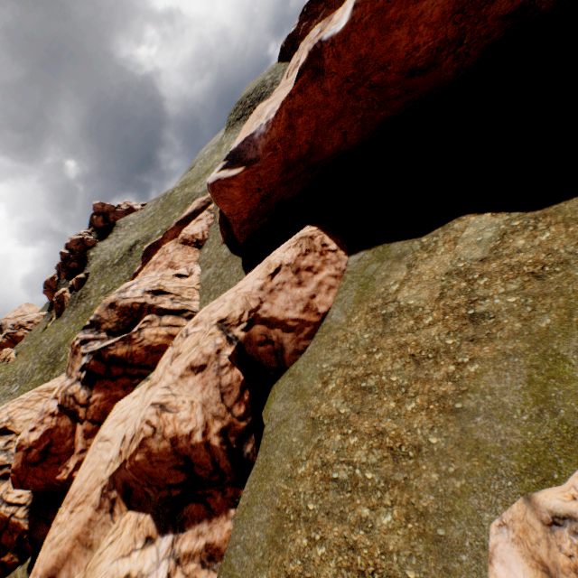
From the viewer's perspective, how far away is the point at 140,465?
11164 mm

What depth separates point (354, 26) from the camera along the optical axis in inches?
535

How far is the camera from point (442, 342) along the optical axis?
9.34 meters

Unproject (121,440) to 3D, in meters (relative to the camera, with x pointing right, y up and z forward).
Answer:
(-7.73, -6.98, 13.33)

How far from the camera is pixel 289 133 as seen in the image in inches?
711

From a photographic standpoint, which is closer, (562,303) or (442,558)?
(442,558)

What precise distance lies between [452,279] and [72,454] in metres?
24.1

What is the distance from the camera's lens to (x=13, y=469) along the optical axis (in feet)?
60.0

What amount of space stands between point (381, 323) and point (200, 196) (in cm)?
4149

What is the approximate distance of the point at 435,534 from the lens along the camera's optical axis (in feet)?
22.6

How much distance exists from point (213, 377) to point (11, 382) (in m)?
60.0

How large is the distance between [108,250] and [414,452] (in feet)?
227

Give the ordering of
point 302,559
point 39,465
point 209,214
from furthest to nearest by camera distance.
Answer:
point 209,214, point 39,465, point 302,559

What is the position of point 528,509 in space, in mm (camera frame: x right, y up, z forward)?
(4800, -4420, 5785)

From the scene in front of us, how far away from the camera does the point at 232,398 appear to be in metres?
12.1

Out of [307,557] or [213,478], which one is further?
[213,478]

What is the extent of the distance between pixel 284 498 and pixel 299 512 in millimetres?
713

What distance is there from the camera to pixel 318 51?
48.7 feet

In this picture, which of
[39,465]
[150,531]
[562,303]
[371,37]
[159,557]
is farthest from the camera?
[39,465]

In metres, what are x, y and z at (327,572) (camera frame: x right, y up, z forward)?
(1.03, -7.62, 7.78)

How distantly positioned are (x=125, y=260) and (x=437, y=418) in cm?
5575

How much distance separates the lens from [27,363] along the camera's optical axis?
173 ft
